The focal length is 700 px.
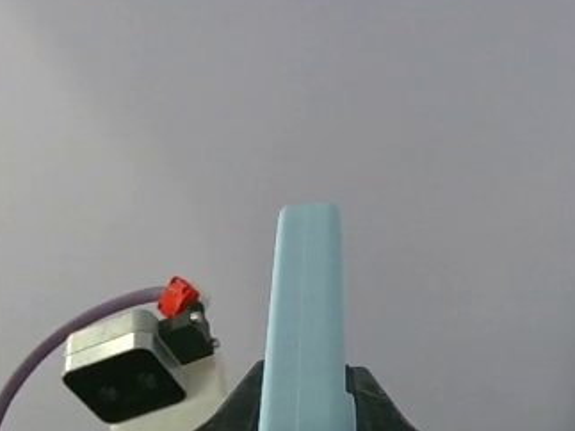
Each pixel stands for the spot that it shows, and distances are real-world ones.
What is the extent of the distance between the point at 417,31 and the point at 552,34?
152 millimetres

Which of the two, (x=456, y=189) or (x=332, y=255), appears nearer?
(x=332, y=255)

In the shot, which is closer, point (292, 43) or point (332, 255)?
point (332, 255)

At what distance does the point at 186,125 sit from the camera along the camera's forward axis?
0.773 m

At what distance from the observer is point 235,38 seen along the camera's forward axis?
77.4cm

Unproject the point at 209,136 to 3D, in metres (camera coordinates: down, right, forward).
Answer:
(-0.084, -0.083, 0.773)

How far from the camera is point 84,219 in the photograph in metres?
0.771

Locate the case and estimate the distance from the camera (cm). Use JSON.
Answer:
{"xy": [307, 326], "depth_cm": 11.4}

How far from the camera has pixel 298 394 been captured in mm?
102

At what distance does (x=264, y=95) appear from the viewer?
0.775 m

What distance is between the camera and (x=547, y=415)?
30.95 inches

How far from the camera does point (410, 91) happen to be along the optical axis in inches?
30.71

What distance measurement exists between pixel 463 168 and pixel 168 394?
1.827 feet

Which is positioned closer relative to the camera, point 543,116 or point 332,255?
point 332,255

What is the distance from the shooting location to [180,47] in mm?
772

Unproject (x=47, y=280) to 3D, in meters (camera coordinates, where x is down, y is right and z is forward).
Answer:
(0.072, -0.260, 0.771)

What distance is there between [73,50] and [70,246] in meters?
0.207

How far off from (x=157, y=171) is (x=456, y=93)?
33.8cm
